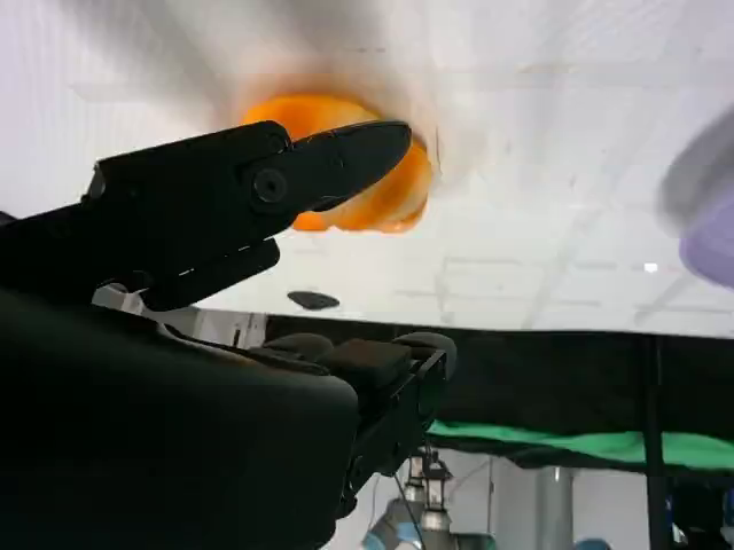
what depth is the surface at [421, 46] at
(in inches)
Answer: Depth: 6.3 inches.
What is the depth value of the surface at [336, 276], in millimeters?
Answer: The camera is 413 millimeters from the surface at [336, 276].
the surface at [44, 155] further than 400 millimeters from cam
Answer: no
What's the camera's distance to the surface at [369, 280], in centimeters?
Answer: Its depth is about 41.0 centimeters.
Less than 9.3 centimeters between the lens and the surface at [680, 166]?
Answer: no
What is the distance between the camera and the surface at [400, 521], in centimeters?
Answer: It's roughly 132.0 centimeters from the lens.
